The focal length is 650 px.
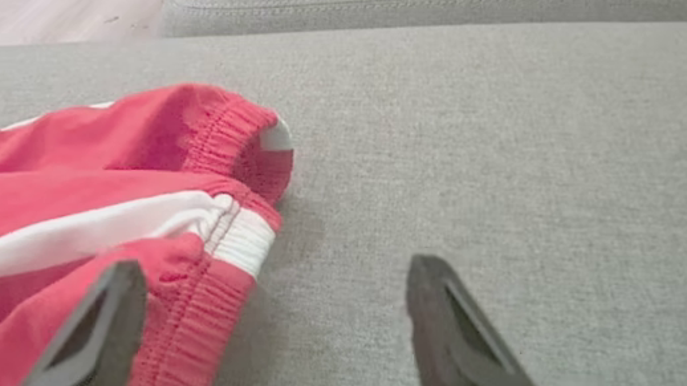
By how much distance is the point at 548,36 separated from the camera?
397 millimetres

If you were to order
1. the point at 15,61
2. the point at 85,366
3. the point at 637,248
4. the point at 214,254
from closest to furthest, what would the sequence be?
the point at 85,366, the point at 214,254, the point at 637,248, the point at 15,61

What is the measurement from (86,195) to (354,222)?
0.327 ft

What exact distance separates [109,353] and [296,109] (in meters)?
0.24

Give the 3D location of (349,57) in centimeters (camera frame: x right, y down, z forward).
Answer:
(0.2, -7.6, 37.6)

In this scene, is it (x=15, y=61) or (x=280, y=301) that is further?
(x=15, y=61)

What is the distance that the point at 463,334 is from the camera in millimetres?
92

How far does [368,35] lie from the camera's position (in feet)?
1.35

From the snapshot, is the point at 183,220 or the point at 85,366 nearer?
the point at 85,366

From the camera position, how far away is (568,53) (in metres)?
0.36

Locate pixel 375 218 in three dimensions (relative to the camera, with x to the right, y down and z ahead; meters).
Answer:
(0.012, 0.010, 0.251)

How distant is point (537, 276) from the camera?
226 millimetres

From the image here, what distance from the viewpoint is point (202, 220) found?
176 millimetres

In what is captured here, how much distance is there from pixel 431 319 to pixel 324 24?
19.62 inches

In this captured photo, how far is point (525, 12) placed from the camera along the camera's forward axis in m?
0.54

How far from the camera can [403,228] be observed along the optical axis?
0.25 meters

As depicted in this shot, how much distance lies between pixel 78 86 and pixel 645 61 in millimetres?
304

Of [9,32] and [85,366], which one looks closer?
[85,366]

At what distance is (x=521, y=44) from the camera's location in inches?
15.16

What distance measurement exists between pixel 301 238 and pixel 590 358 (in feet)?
0.34

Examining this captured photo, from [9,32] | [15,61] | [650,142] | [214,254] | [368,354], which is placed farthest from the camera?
[9,32]

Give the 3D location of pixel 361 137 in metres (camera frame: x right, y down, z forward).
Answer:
(0.007, -0.025, 0.295)

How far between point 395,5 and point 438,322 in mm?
495
